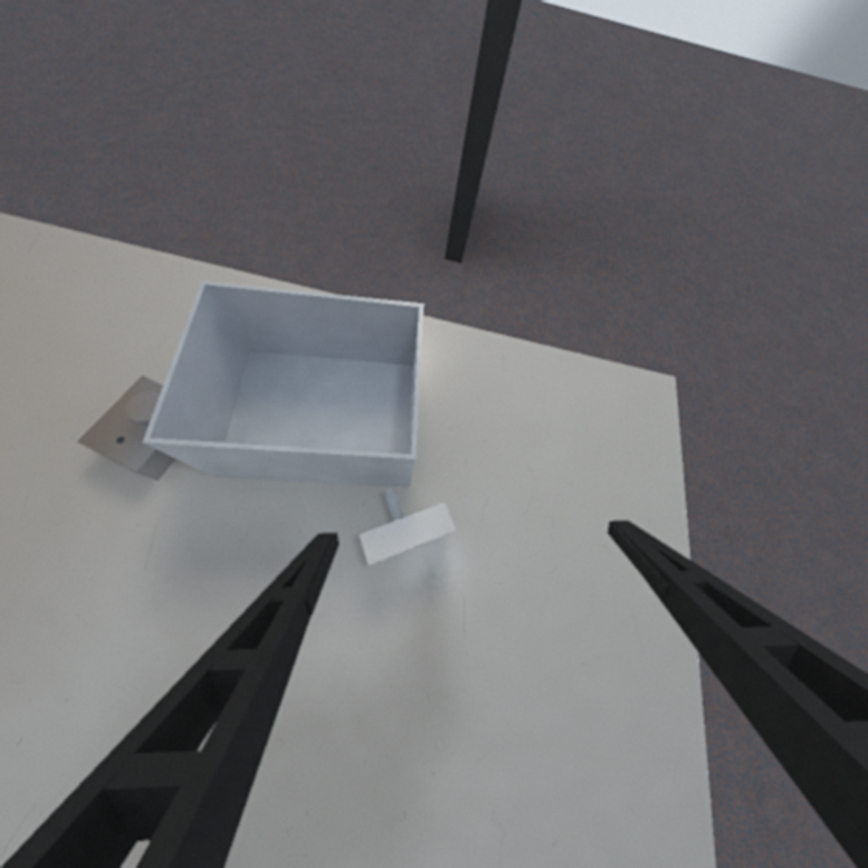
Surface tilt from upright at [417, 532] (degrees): 89
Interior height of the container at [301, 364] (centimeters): 9
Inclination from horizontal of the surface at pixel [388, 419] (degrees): 0
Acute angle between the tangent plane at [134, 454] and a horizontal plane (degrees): 0
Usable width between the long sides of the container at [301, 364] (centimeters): 13
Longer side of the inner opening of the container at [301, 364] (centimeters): 17
